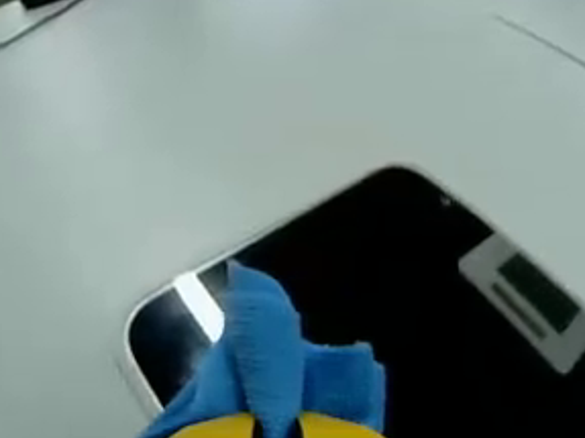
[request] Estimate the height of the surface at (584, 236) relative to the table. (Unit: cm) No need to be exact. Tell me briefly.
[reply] It's 0 centimetres up.
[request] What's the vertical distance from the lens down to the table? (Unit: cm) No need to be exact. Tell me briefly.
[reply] It's 15 centimetres up.
